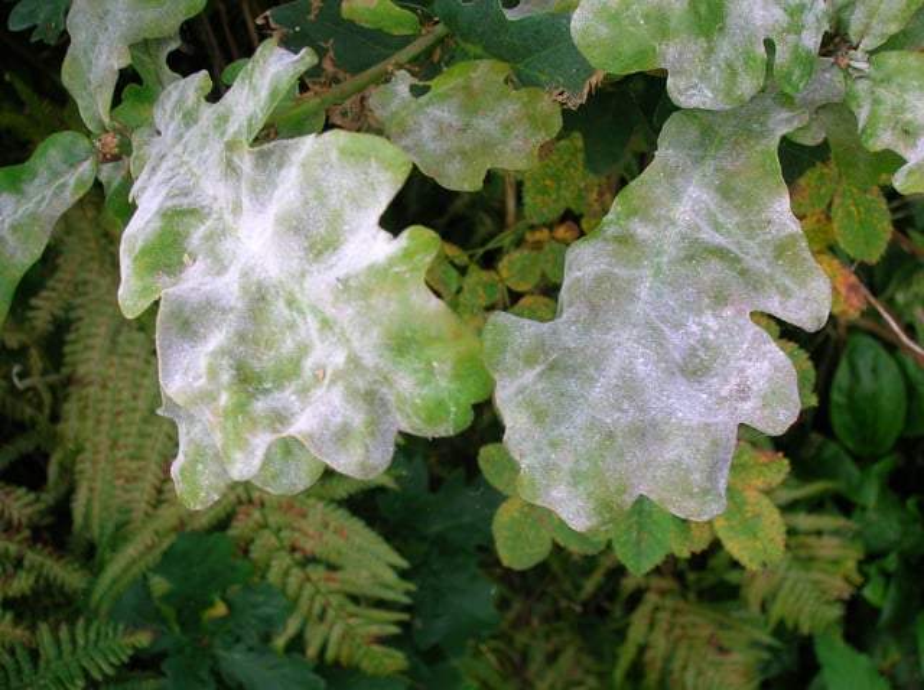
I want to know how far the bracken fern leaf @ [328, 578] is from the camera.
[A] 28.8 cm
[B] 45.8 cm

[B]

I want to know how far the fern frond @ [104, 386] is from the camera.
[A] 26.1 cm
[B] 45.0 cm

[B]

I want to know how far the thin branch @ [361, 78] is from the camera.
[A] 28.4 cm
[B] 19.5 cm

[A]

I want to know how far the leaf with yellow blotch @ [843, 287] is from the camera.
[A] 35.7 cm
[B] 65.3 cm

[A]

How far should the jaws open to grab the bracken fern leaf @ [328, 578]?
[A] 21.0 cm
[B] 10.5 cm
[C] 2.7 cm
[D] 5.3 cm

[D]

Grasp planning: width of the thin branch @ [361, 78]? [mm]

4 mm

